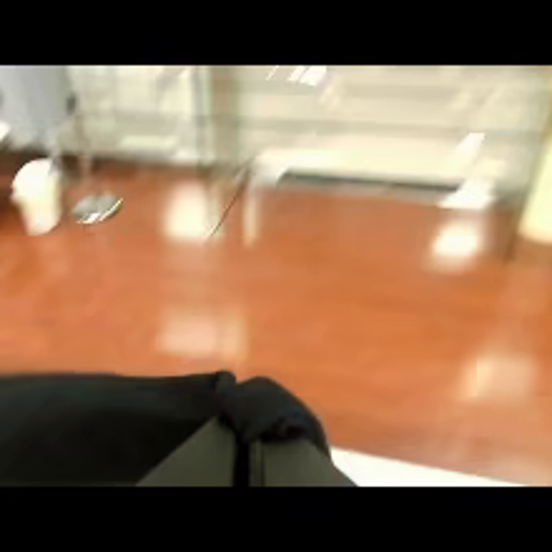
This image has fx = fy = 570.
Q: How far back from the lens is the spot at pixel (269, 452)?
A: Roughly 15.1 cm
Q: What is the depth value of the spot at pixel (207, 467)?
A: Roughly 13.7 cm
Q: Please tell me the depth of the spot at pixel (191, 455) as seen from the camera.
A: Roughly 14.5 cm
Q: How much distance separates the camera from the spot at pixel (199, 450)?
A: Roughly 14.9 cm
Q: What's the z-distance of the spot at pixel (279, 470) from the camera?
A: Roughly 14.0 cm
